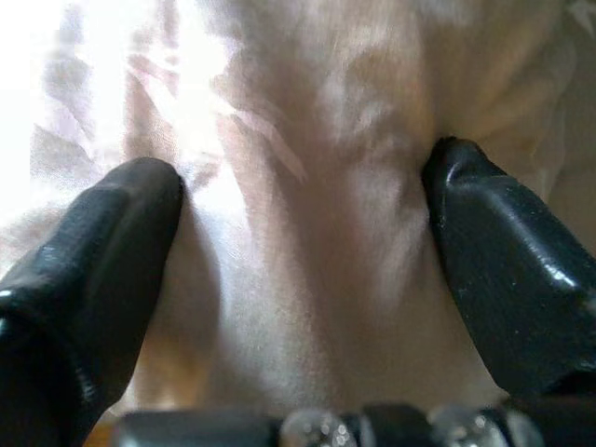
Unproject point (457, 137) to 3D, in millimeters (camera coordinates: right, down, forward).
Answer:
(41, -21, 96)

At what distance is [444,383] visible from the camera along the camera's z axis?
8.1 cm

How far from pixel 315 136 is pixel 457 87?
0.145 feet

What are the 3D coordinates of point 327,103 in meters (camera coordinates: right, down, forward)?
(0.006, -0.025, 0.081)

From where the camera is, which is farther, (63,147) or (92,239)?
(63,147)

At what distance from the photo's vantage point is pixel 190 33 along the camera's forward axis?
8.7 centimetres

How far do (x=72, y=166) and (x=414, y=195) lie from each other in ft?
0.295

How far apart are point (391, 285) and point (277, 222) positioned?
3.1 cm

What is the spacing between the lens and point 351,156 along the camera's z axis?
8.8 cm

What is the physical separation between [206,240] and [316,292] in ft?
0.086

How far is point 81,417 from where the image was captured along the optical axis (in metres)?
0.059

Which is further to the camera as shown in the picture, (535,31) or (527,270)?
(535,31)

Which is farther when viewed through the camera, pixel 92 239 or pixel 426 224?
pixel 426 224

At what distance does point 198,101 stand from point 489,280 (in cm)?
7.3

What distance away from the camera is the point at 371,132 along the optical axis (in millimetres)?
86

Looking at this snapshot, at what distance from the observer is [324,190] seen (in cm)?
8.6

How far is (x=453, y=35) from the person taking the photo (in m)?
0.089

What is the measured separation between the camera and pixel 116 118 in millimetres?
95

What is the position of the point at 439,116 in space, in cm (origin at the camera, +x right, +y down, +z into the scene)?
(3.5, -2.6, 9.3)

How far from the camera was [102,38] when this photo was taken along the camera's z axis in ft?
0.303
